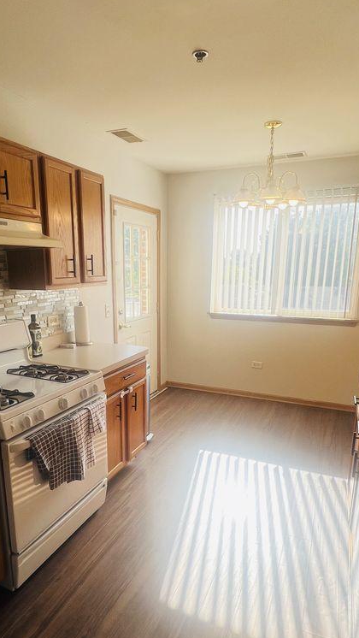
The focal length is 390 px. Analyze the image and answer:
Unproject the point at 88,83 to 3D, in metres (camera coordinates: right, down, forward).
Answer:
(-0.55, -1.40, 2.49)

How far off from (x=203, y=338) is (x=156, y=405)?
43.0 inches

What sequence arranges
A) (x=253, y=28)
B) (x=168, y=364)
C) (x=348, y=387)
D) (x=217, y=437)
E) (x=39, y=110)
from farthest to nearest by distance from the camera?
(x=168, y=364) > (x=348, y=387) > (x=217, y=437) > (x=39, y=110) > (x=253, y=28)

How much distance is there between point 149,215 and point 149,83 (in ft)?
6.92

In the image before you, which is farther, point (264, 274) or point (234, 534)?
point (264, 274)

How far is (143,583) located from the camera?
6.23ft

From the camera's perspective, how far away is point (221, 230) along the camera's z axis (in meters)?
4.86

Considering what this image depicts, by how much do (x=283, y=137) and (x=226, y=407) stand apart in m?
2.76

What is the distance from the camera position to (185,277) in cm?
508

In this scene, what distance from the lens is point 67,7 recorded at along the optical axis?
178cm

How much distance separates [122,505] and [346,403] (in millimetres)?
2929

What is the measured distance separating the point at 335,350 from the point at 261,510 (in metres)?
2.39

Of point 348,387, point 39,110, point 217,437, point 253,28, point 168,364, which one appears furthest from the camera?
point 168,364

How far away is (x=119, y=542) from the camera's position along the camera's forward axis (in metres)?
2.21

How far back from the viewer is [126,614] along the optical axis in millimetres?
1715

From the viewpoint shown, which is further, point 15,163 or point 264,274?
point 264,274

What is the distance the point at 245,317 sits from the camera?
4.79 meters

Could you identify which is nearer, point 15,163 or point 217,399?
point 15,163

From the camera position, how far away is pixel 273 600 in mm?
1830

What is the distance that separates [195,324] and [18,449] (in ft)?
11.5

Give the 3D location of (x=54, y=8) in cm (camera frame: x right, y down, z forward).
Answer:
(-54, -130, 178)

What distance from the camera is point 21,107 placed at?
271cm

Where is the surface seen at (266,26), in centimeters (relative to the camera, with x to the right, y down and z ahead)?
(39, -131, 195)
